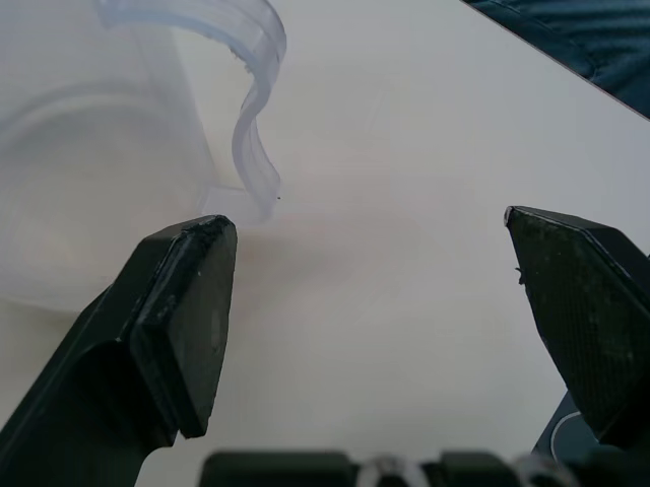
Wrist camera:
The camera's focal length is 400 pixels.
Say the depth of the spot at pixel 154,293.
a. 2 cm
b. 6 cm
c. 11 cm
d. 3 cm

b

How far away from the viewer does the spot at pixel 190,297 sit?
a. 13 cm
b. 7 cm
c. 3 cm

b

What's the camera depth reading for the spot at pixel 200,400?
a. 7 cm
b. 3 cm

a

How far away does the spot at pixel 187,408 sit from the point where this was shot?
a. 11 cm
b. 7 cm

b

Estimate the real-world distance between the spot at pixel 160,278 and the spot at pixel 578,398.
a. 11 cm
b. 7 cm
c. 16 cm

b

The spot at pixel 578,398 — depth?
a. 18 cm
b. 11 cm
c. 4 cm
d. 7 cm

d

